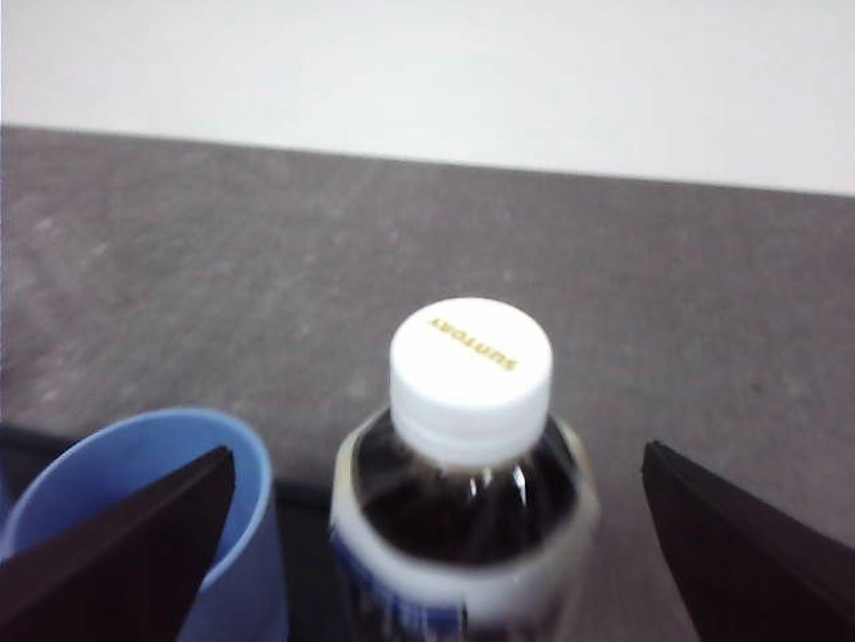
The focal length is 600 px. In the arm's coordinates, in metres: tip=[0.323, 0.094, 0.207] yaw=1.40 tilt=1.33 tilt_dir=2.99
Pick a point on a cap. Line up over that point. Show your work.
Cap: pixel (472, 357)
Spot straight below the gripper: (442, 463)
Error right in the picture ≈ 0.007 m
Error up in the picture ≈ 0.002 m
Picture right, in the arm's axes = (cos(yaw), sin(yaw)) = (cos(1.40), sin(1.40)) = (0.170, 0.985)
Picture up, in the arm's axes = (-sin(yaw), cos(yaw)) = (-0.985, 0.170)
Move = error right × picture right + error up × picture up = 0.007 × (0.170, 0.985) + 0.002 × (-0.985, 0.170) = (-0.001, 0.007) m
Goal = tip + move = (0.323, 0.094) + (-0.001, 0.007) = (0.322, 0.101) m
Distance to move = √((-0.001)² + 0.007²) = 0.007 m
Already lined up (within 0.02 m)? 0.007 < 0.02, so yes
